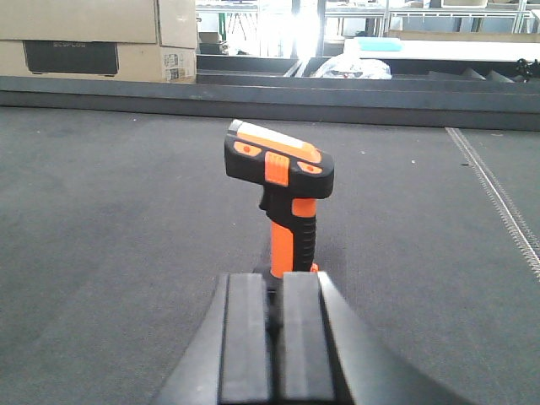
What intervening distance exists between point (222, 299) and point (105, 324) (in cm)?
37.0

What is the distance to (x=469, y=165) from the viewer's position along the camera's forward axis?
0.758 metres

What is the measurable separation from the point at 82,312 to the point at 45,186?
0.346 m

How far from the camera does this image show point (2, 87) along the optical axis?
109.5 centimetres

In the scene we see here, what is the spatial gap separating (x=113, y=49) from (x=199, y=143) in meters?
0.379

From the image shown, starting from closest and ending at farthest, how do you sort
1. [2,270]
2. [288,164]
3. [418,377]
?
1. [418,377]
2. [288,164]
3. [2,270]

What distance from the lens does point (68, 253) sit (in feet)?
1.745

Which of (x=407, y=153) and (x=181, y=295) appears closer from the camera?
(x=181, y=295)

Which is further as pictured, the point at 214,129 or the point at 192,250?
the point at 214,129

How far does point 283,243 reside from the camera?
41.9cm

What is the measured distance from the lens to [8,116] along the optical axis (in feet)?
3.451

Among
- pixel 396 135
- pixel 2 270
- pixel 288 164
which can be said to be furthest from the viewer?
pixel 396 135

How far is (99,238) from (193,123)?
19.37 inches

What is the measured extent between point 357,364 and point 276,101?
0.948m

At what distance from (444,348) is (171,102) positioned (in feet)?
2.790

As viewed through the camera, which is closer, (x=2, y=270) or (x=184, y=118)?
(x=2, y=270)

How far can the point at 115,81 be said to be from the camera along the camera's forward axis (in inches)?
41.01

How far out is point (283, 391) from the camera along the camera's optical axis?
7.6 cm

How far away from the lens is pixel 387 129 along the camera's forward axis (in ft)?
3.085

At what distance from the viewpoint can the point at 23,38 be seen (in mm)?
1049

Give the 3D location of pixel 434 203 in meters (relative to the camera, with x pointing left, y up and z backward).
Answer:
(-0.251, -0.020, -0.638)

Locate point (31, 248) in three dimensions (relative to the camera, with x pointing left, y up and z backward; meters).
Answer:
(0.307, -0.075, -0.542)

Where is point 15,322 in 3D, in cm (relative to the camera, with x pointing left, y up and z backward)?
(25.7, -13.4, -42.5)
